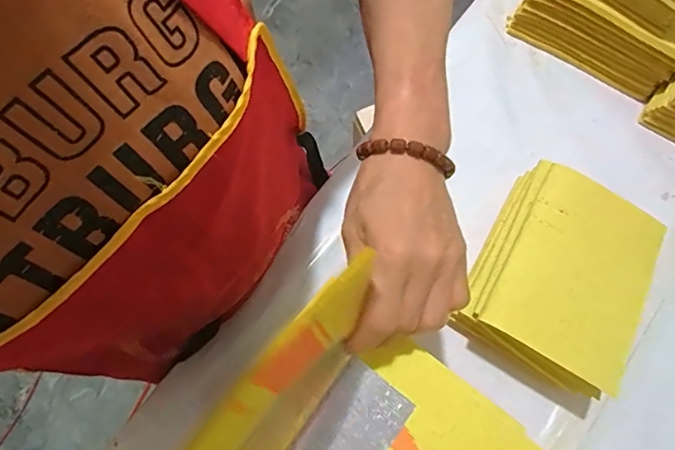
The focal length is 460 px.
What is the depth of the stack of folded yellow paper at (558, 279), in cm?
40.7
